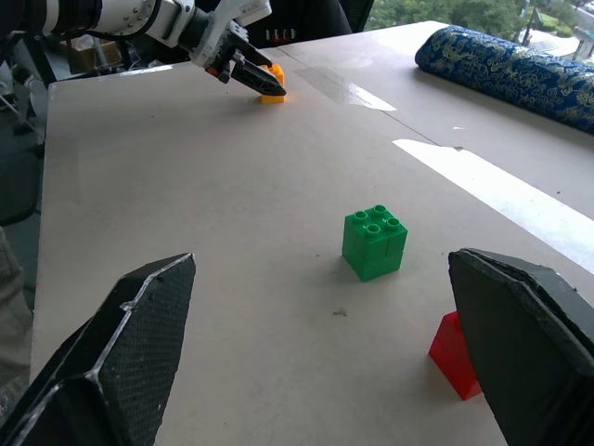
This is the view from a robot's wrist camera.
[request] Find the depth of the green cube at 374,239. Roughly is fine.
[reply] ~23cm
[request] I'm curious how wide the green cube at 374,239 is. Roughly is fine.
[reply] ~5cm
